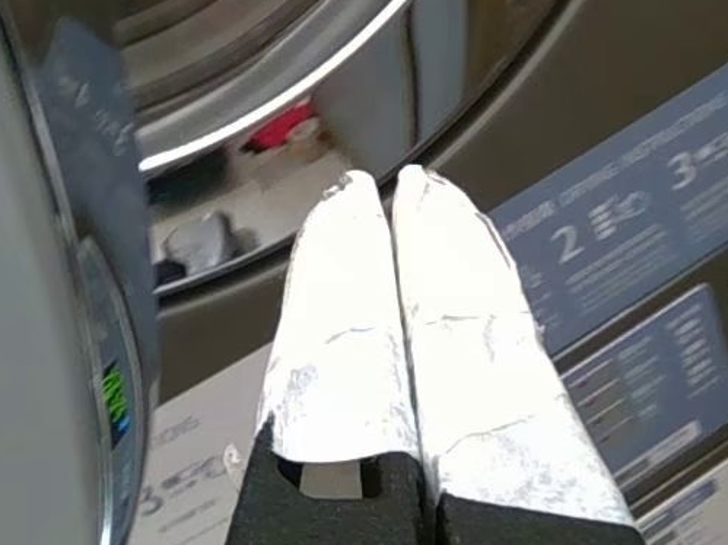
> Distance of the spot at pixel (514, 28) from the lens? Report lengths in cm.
40.9 cm
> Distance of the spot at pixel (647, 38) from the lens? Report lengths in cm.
43.9 cm
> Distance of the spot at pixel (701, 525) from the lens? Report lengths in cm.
61.0 cm
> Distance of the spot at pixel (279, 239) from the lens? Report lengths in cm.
40.6 cm
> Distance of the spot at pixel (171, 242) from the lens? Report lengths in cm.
38.8 cm
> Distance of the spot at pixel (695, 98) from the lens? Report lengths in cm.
46.4 cm
